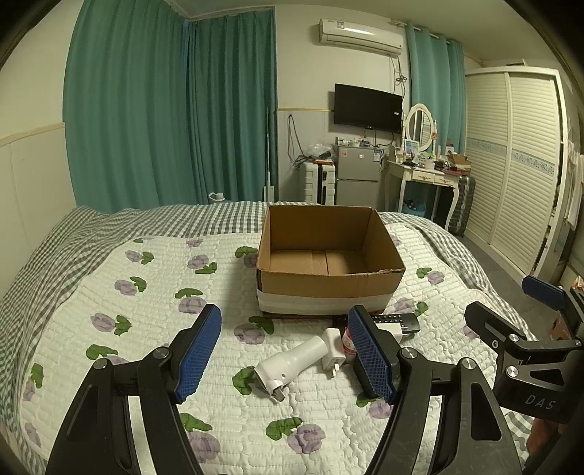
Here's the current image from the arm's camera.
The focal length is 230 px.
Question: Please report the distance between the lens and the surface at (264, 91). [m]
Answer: Approximately 1.870 m

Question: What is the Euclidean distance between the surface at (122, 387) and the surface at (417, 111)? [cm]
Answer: Approximately 266.9 cm

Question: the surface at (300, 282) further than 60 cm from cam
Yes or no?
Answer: No

